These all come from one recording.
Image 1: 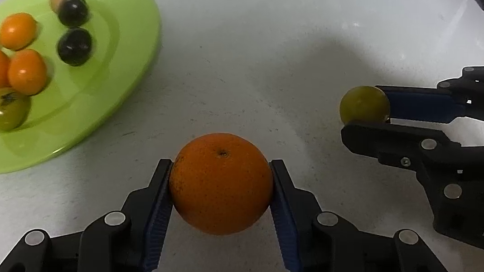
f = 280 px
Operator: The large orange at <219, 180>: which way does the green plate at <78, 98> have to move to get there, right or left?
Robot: right
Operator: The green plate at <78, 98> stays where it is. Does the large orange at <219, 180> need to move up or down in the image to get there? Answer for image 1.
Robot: up
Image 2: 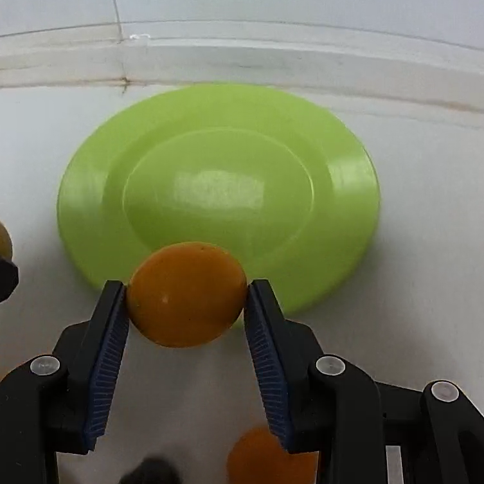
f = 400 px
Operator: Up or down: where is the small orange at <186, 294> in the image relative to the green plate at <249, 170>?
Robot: down
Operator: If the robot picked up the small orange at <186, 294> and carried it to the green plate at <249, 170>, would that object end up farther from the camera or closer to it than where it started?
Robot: farther
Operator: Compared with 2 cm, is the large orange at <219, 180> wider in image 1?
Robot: Yes
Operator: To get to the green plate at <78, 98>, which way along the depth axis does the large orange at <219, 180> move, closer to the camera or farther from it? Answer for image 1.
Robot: farther
